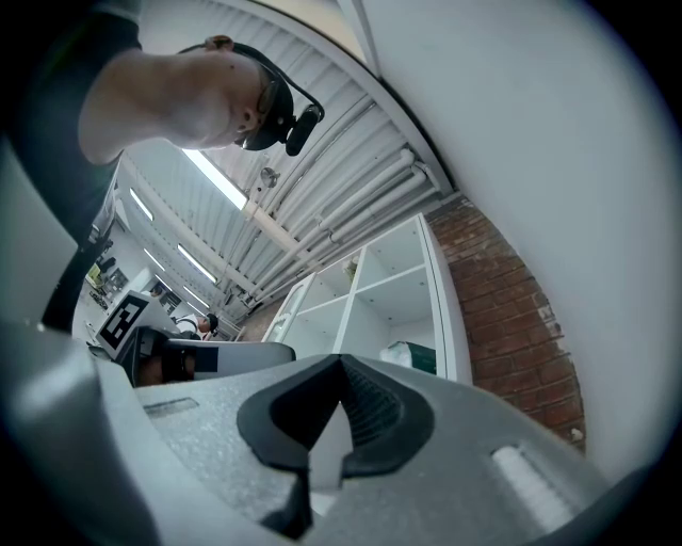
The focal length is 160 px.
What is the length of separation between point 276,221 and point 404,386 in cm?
239.5

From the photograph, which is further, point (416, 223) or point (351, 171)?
point (351, 171)

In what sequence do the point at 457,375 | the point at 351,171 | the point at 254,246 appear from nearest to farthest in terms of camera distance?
the point at 457,375
the point at 351,171
the point at 254,246

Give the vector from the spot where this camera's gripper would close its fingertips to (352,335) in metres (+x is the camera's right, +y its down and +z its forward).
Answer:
(0.039, 0.145, 0.374)

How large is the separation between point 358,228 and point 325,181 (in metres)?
0.660

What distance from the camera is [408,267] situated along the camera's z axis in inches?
31.28

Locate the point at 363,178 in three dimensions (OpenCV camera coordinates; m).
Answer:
(0.221, -0.934, 1.479)

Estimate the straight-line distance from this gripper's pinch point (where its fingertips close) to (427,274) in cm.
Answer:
36.1

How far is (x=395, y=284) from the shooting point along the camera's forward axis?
1.586 ft

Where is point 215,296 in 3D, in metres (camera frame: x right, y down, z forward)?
(-4.266, 0.860, 4.606)

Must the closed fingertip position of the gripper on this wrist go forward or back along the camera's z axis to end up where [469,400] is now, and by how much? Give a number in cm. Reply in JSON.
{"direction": "back", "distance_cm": 6.2}

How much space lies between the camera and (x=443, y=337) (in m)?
0.256

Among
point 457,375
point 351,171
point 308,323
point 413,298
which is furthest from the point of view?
point 351,171

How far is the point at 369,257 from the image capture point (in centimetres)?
75.2

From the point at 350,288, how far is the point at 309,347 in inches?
17.10

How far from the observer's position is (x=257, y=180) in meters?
1.730

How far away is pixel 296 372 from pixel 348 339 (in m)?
0.417

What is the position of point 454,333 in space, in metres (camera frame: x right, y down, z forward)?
(0.223, 0.122, 0.270)

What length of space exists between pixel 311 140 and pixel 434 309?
177.6 cm

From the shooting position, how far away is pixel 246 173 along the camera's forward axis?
168.1 cm

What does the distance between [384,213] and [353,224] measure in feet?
0.966

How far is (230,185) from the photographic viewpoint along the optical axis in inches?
53.68

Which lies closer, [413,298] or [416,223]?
[413,298]

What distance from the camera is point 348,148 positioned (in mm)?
1316

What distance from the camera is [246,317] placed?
4141 mm

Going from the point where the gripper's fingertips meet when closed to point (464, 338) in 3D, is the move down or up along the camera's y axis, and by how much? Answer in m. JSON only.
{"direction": "down", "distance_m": 0.130}

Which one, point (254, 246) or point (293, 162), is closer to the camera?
point (293, 162)
